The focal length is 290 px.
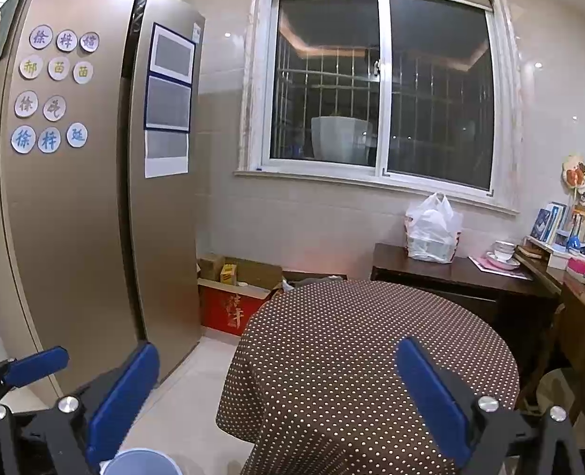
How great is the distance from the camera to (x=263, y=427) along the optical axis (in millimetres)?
347

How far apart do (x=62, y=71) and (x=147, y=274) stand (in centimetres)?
79.7

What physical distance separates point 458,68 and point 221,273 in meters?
1.796

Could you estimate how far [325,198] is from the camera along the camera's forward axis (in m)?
1.514

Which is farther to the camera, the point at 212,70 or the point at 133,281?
the point at 212,70

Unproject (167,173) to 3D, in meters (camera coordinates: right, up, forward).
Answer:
(-0.493, 0.261, 1.066)

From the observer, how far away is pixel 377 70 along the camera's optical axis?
1407mm

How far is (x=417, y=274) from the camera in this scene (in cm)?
107.2

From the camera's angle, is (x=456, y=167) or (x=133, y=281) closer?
(x=133, y=281)

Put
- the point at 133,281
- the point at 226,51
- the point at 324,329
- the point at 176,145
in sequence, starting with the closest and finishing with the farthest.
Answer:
the point at 324,329, the point at 133,281, the point at 176,145, the point at 226,51

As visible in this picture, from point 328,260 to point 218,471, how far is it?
1161 millimetres

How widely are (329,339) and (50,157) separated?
0.811 meters

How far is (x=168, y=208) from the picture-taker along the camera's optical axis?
111.5 centimetres

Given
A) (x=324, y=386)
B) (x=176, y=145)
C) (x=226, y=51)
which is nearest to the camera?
(x=324, y=386)

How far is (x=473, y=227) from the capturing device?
1.306 meters

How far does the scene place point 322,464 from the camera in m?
0.310

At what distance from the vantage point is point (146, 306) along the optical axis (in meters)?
1.022

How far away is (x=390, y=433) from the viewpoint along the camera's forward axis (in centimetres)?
29.2

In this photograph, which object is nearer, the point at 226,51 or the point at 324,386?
the point at 324,386

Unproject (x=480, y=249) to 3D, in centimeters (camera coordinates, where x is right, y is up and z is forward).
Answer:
(99.1, -4.2, 130.7)

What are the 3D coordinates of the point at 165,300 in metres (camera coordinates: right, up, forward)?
(-0.549, -0.266, 1.159)

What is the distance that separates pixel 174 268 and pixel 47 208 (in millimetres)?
682

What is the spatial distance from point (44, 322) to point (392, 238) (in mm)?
1517
